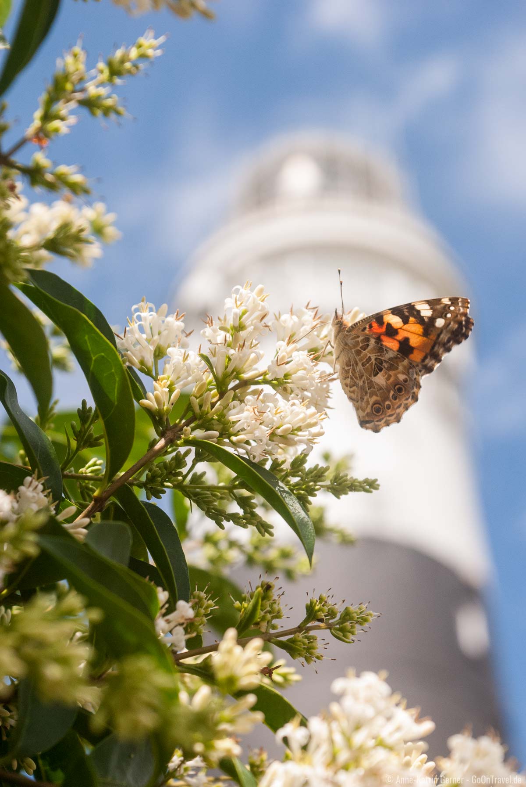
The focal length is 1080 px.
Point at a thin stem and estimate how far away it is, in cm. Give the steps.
Pixel: (144, 460)
Opposite edges: (75, 520), (247, 380)
Apparent size = √((247 − 75)² + (520 − 380)²) = 222 px
True size ≈ 6.0 cm
Distance = focal length × true size ÷ apparent size = 1080 × 6.0 ÷ 222 = 29.2 cm
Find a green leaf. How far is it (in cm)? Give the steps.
Pixel: (96, 373)
Opposite edges: (42, 271), (130, 448)
Apparent size = √((130 − 42)² + (448 − 271)²) = 198 px
True size ≈ 5.4 cm
Distance = focal length × true size ÷ apparent size = 1080 × 5.4 ÷ 198 = 29.5 cm
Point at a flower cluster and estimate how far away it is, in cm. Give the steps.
Pixel: (237, 372)
Opposite edges: (117, 339), (327, 400)
Apparent size = √((327 − 117)² + (400 − 339)²) = 219 px
True size ≈ 6.4 cm
Distance = focal length × true size ÷ apparent size = 1080 × 6.4 ÷ 219 = 31.6 cm
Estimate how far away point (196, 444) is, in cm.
30.2
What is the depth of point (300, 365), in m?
0.324
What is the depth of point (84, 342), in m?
0.290
